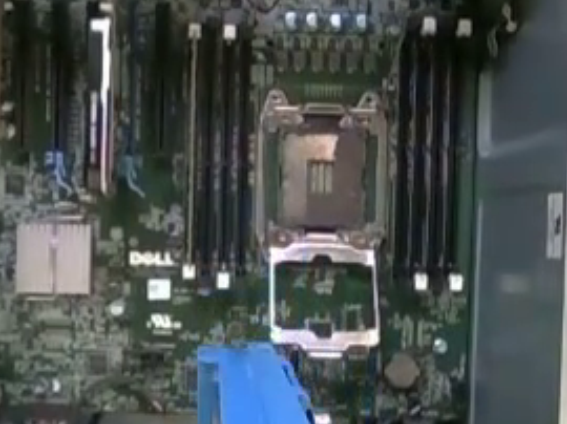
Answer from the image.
What's the 3D distance the surface at (175, 227) to the surface at (349, 11)? Round it. 0.17 m
How far does the surface at (530, 150) lie from the point of view of this shot? Round it. 0.44 m
Estimate depth: the surface at (402, 355). Round it. 0.51 m
How far from the camera would you say the surface at (532, 292) is? Round it. 0.42 m
Of the surface at (526, 292) and the surface at (175, 227), which one is farther from the camera? the surface at (175, 227)
How far is the surface at (322, 334) from me, looking through this camera? Round it. 0.50 m
Work out how far the surface at (349, 11) is from the camera's viewpoint. Round it. 0.51 m
What's the spatial distance between the surface at (402, 355) and the surface at (322, 334)? Round it. 0.05 m
